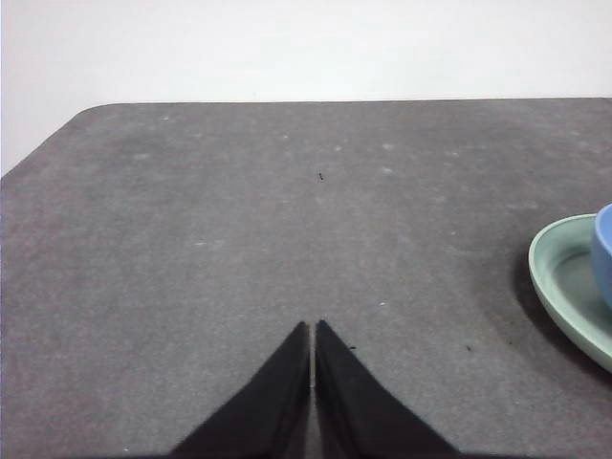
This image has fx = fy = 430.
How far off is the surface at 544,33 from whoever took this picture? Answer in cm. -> 67.9 centimeters or so.
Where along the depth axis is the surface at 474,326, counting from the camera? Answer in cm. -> 28.8 centimeters from the camera.
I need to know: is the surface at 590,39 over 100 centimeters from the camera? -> no
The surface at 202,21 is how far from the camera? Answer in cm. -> Depth: 62.9 centimeters.
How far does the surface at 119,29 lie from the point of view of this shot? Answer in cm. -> It's about 62.6 centimeters away.
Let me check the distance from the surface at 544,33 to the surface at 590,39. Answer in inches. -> They're about 3.2 inches apart.
